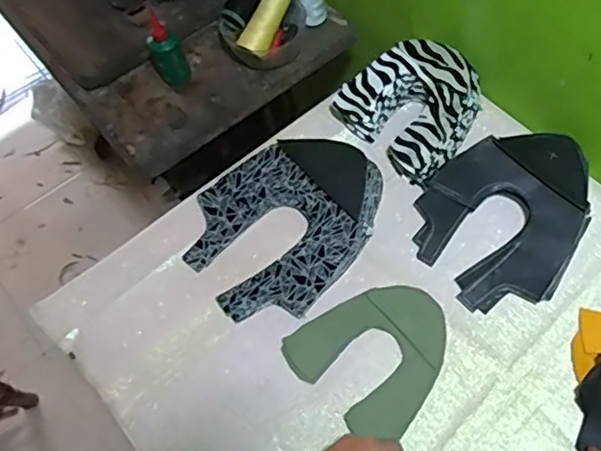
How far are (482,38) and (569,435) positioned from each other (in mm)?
488

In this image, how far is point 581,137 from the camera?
0.687 m

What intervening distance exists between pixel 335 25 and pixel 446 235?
394mm

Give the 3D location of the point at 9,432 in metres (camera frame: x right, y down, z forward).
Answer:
(-0.616, 0.441, 1.417)

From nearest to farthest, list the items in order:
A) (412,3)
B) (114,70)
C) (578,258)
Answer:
(578,258) → (412,3) → (114,70)

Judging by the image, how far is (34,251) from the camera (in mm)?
1666

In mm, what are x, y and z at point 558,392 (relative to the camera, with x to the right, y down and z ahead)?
(277, 179, 614)

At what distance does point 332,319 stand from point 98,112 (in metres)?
0.445

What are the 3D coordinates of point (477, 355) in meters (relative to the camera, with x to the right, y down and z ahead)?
(0.197, 0.143, 0.643)

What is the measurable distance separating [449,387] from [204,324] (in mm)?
284

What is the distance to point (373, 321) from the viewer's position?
2.221ft

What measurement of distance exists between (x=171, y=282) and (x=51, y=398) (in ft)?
2.849

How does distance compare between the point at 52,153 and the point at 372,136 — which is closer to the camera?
the point at 372,136

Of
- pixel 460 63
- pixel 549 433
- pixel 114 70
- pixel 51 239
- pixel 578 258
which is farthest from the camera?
pixel 51 239

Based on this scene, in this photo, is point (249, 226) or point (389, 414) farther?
point (249, 226)

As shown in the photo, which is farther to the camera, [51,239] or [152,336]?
[51,239]

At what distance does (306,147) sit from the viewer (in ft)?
2.401

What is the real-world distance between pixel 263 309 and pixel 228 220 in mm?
119

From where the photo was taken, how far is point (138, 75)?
0.898 meters

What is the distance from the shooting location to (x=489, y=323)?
25.86 inches

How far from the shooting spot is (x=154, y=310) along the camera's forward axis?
719 mm

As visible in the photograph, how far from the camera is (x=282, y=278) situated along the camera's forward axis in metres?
0.700

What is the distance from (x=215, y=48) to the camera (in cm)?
93.0
